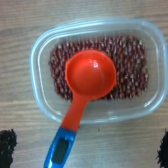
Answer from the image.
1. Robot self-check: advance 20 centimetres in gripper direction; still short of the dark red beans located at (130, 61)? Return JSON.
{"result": false}
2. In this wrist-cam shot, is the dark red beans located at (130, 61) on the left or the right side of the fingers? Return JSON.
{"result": "right"}
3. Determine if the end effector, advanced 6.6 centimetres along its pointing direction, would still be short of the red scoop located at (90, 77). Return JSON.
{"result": true}
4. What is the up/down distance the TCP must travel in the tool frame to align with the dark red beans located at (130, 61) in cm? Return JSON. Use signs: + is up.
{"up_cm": 1.3}
